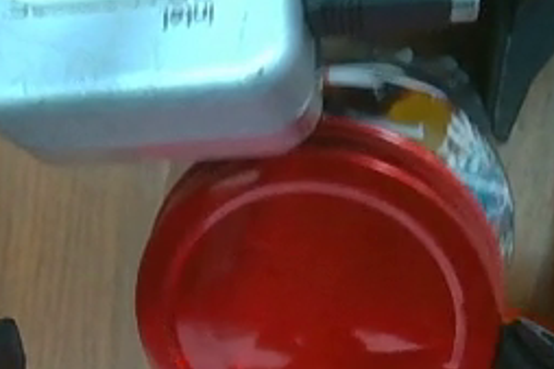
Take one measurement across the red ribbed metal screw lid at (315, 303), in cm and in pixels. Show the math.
Actual size ≈ 6.1 cm
Edge pixels: (150, 360), (495, 243)
Apparent size = √((495 − 150)² + (360 − 243)²) = 364 px
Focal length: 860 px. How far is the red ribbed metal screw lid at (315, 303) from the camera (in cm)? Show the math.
Distance from the camera = focal length × actual size ÷ apparent size = 860 × 6.1 ÷ 364 = 14.4 cm
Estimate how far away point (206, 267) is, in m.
0.139
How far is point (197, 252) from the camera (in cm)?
13.9
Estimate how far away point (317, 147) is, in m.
0.131
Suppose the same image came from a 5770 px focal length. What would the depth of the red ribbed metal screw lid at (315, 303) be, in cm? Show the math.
Distance from the camera = focal length × actual size ÷ apparent size = 5770 × 6.1 ÷ 364 = 96.7 cm
